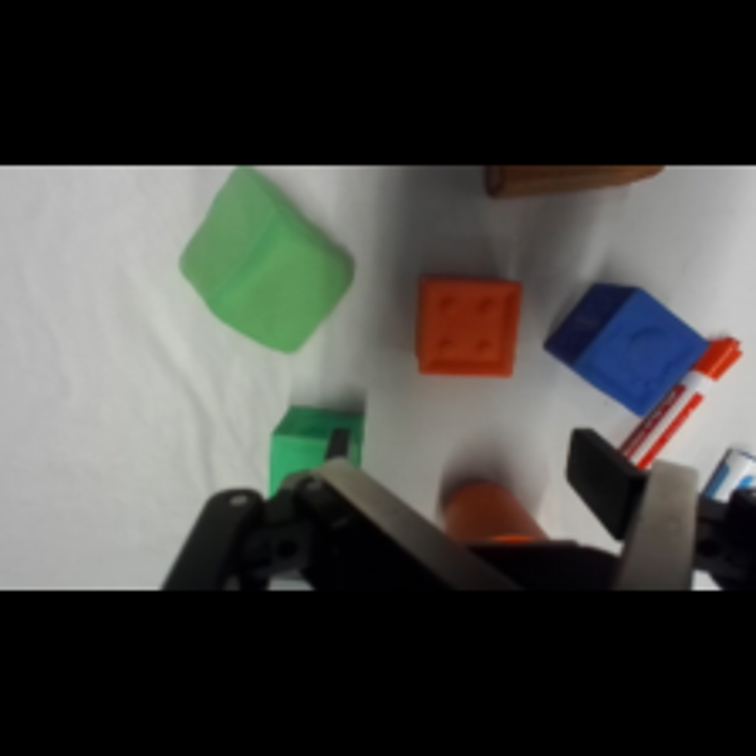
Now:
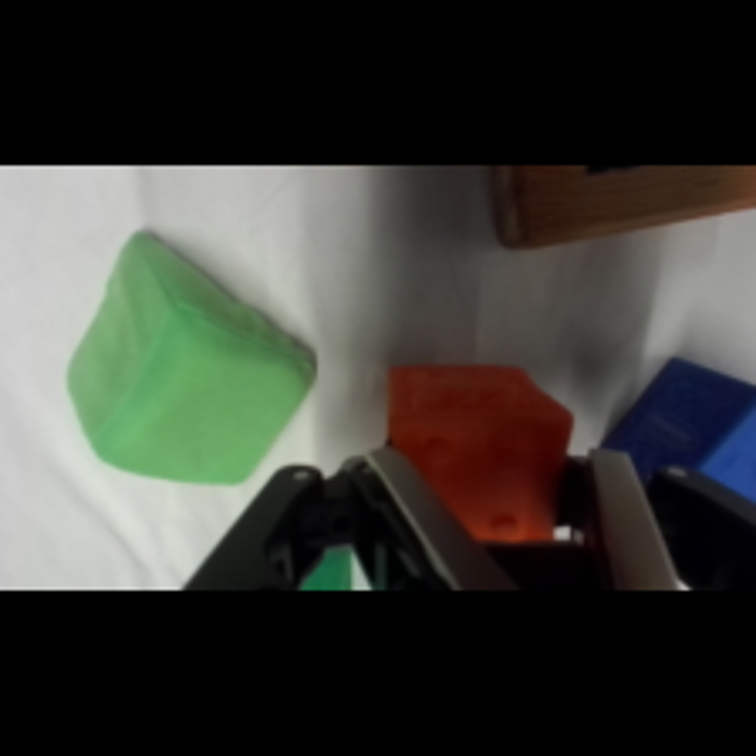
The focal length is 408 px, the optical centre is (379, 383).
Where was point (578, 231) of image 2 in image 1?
[535, 181]
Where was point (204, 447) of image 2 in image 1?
[278, 313]
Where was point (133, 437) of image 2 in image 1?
[237, 295]
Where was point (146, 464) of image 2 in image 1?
[240, 319]
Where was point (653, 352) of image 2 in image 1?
[583, 278]
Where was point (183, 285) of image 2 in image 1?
[278, 197]
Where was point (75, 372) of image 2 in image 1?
[190, 256]
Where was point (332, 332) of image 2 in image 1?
[368, 246]
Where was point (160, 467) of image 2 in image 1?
[247, 324]
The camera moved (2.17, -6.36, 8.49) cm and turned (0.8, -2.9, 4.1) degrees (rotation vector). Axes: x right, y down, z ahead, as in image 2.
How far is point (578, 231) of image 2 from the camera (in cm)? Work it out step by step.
In image 1: (535, 181)
Lens distortion: small
Without the rotation = (535, 181) rotated by (-0.8, 2.9, -4.1) degrees = (543, 173)
Shift in y = 173 - 231 = -58 px
Pixels from centre = 173 - 383 = -210 px
Depth = (focal length · move down - pixels from centre · move ahead) / shift = (408 · (-6.36) - (-210) · 8.49) / (-58) = (-2594.88 - (-1782.9)) / (-58) = -811.98 / (-58) = 14.0 cm
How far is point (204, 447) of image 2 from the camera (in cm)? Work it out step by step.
In image 1: (278, 313)
Lens distortion: small
Without the rotation = (278, 313) rotated by (-0.8, 2.9, -4.1) degrees = (295, 326)
Shift in y = 326 - 447 = -121 px
Pixels from centre = 326 - 383 = -57 px
Depth = (focal length · move down - pixels from centre · move ahead) / shift = (408 · (-6.36) - (-57) · 8.49) / (-121) = (-2594.88 - (-483.93)) / (-121) = -2110.95 / (-121) = 17.4 cm
